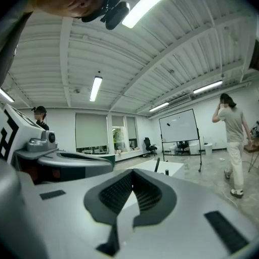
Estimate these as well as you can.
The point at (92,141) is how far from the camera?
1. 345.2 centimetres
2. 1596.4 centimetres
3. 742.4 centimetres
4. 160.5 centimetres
1
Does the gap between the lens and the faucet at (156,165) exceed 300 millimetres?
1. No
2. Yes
2
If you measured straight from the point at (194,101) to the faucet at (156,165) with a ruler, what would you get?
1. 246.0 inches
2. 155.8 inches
2
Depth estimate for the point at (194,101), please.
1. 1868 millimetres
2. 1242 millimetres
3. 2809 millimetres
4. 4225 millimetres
3
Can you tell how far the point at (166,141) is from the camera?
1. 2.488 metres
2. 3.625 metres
1
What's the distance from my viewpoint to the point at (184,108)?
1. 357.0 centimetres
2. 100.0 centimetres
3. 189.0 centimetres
1
